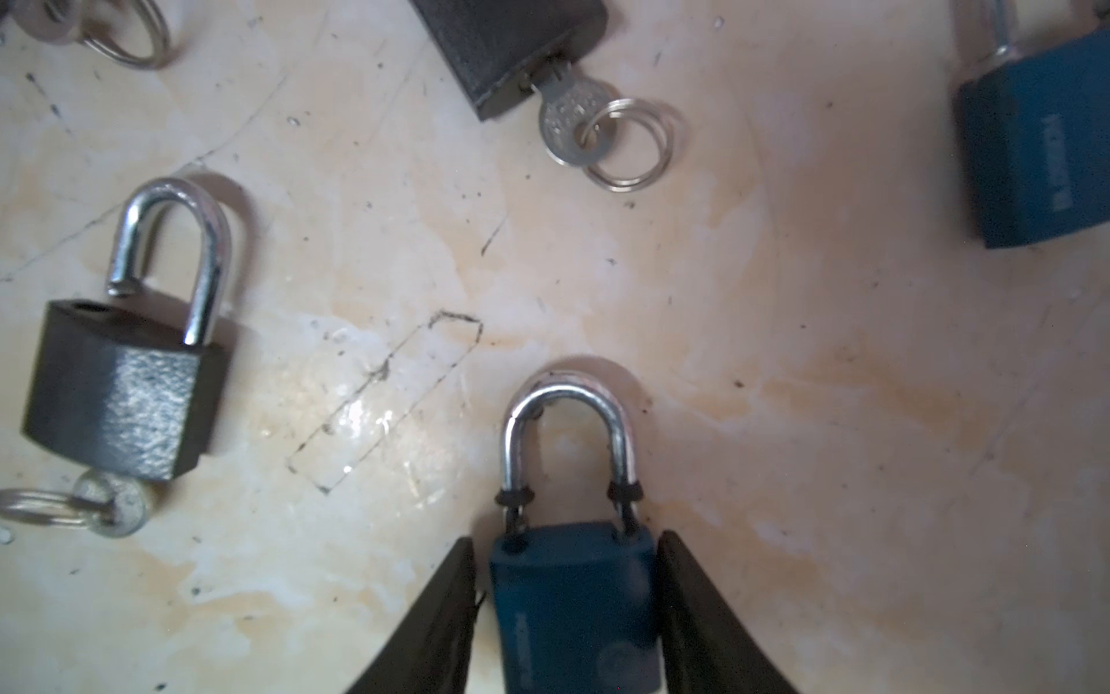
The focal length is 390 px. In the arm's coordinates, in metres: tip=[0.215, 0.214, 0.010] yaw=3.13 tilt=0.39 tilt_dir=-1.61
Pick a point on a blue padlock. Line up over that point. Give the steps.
Blue padlock: pixel (571, 606)
Where the gripper would land: (558, 561)
Offset right in the image ≈ 0.003 m
Offset up in the image ≈ 0.000 m
Image right, in the arm's axes = (cos(yaw), sin(yaw)) = (cos(3.13), sin(3.13)) = (-1.000, 0.012)
Image up, in the arm's axes = (-sin(yaw), cos(yaw)) = (-0.012, -1.000)
Move = offset right × image right + offset up × image up = 0.003 × (-1.000, 0.012) + 0.000 × (-0.012, -1.000) = (-0.003, 0.000) m
Goal = tip + move = (0.215, 0.214) + (-0.003, 0.000) = (0.212, 0.214) m
Length of the move = √((-0.003)² + 0.000²) = 0.003 m
Lined up before the move (within 0.02 m)? 0.003 < 0.02, so yes
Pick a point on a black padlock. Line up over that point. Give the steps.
Black padlock: pixel (120, 397)
Where the gripper would land: (558, 561)
Offset right in the image ≈ -0.091 m
Offset up in the image ≈ 0.040 m
Image right, in the arm's axes = (cos(yaw), sin(yaw)) = (cos(3.13), sin(3.13)) = (-1.000, 0.012)
Image up, in the arm's axes = (-sin(yaw), cos(yaw)) = (-0.012, -1.000)
Move = offset right × image right + offset up × image up = -0.091 × (-1.000, 0.012) + 0.040 × (-0.012, -1.000) = (0.091, -0.041) m
Goal = tip + move = (0.215, 0.214) + (0.091, -0.041) = (0.306, 0.173) m
Length of the move = √(0.091² + (-0.041)²) = 0.100 m
Lined up before the move (within 0.02 m)? 0.100 ≥ 0.02, so no
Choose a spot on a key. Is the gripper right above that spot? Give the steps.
Key: pixel (117, 502)
Where the gripper would land: (558, 561)
Offset right in the image ≈ -0.102 m
Offset up in the image ≈ 0.016 m
Image right, in the arm's axes = (cos(yaw), sin(yaw)) = (cos(3.13), sin(3.13)) = (-1.000, 0.012)
Image up, in the arm's axes = (-sin(yaw), cos(yaw)) = (-0.012, -1.000)
Move = offset right × image right + offset up × image up = -0.102 × (-1.000, 0.012) + 0.016 × (-0.012, -1.000) = (0.102, -0.017) m
Goal = tip + move = (0.215, 0.214) + (0.102, -0.017) = (0.317, 0.197) m
Length of the move = √(0.102² + (-0.017)²) = 0.103 m
Lined up (within 0.02 m)? 0.103 ≥ 0.02, so no
